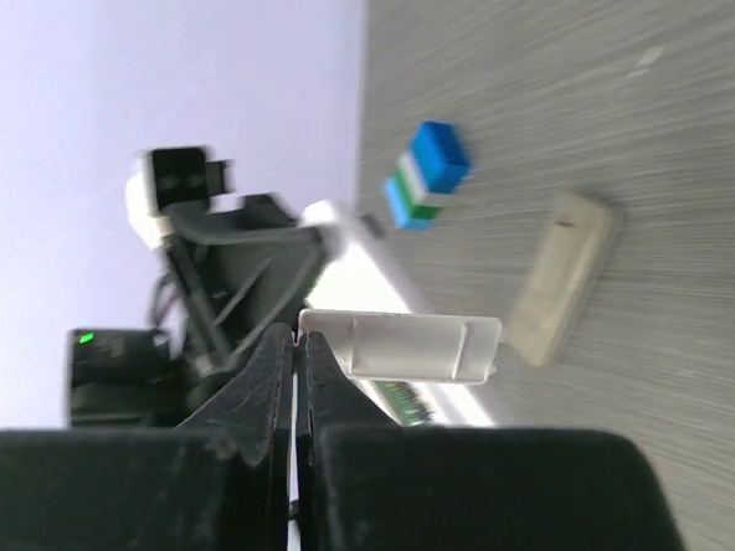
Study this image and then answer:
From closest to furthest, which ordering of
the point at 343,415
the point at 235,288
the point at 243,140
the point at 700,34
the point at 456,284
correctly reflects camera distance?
the point at 343,415 → the point at 235,288 → the point at 700,34 → the point at 456,284 → the point at 243,140

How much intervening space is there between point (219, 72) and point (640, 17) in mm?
535

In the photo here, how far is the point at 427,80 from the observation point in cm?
60.6

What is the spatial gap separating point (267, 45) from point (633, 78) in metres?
0.535

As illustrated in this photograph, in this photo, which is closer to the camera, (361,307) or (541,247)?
(361,307)

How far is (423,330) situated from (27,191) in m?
0.668

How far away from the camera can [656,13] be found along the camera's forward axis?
0.370m

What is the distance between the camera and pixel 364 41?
0.749 meters

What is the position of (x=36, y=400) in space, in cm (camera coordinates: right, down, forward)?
(-43.1, 16.3, 65.2)

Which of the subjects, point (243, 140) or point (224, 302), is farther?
point (243, 140)

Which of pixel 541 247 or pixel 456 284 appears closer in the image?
pixel 541 247

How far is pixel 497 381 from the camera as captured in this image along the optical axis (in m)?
0.490

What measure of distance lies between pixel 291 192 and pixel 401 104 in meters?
0.221

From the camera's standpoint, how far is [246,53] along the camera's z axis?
2.452ft

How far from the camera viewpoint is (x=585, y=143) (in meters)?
0.416

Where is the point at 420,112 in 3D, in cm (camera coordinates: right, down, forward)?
(5.8, -18.4, 61.7)

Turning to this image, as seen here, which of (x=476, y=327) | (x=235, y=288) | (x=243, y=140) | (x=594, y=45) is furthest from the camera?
(x=243, y=140)

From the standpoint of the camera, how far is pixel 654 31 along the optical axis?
1.217 ft

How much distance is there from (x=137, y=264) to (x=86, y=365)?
16.80 inches

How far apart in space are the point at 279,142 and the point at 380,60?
0.598 feet

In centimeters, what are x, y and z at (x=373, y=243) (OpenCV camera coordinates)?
(0.2, -1.2, 21.4)

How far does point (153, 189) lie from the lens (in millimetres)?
305

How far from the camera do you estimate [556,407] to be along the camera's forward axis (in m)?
0.431
